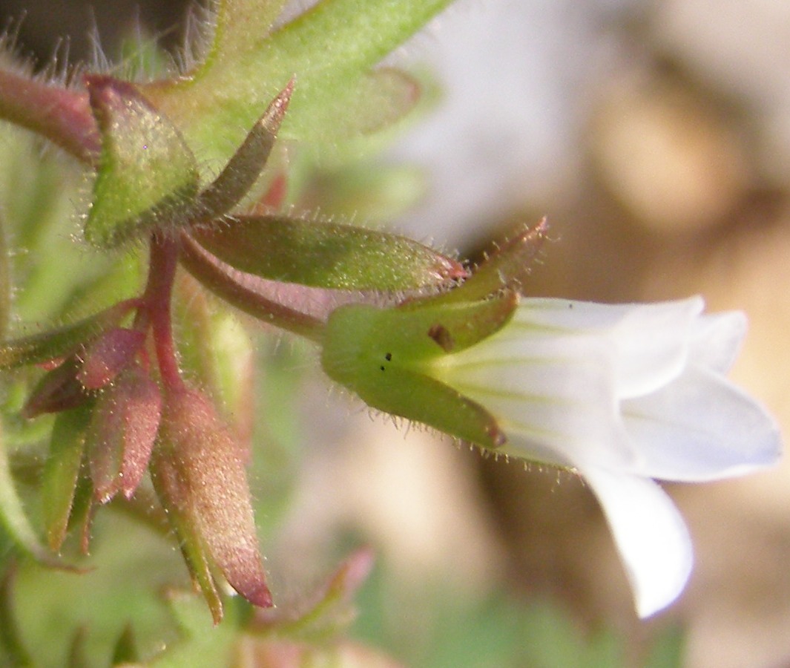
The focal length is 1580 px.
In this image, the depth of the reddish bud seen at [208, 490] is roughly 5.2 cm.
The flower tube seen at [575, 401] measures 0.5 cm across.
The range from the camera to the flower tube seen at [575, 401] is 4.9 cm.
The actual length of the flower tube seen at [575, 401] is close to 1.4 cm.
